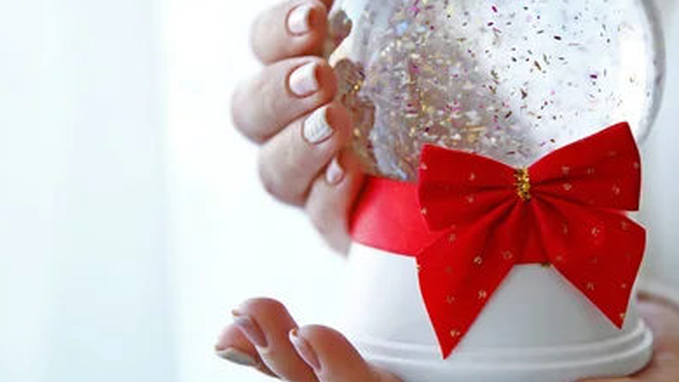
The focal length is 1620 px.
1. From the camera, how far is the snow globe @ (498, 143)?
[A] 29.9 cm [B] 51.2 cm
[B]
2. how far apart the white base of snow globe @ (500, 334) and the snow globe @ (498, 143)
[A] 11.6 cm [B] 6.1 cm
[B]
